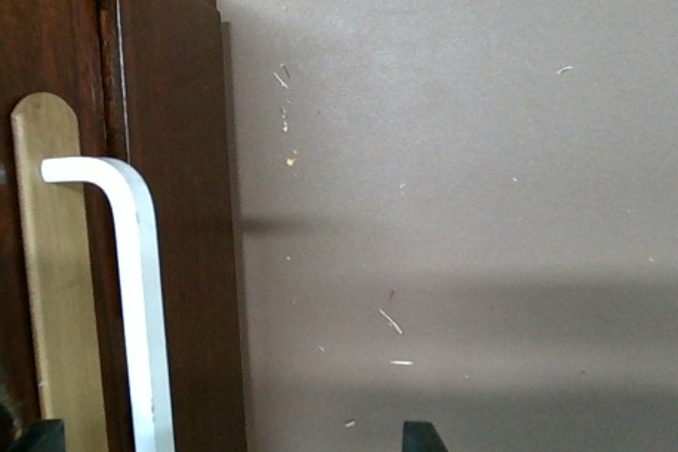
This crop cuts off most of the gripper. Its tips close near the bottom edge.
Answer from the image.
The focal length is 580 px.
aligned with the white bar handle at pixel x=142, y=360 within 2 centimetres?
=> no
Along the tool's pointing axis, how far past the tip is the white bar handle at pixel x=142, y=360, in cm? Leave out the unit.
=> 0.8
